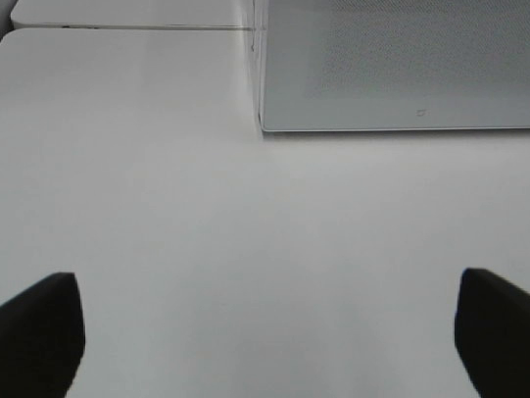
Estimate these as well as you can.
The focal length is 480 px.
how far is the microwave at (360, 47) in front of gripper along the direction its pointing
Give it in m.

0.345

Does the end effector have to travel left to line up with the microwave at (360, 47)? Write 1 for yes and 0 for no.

0

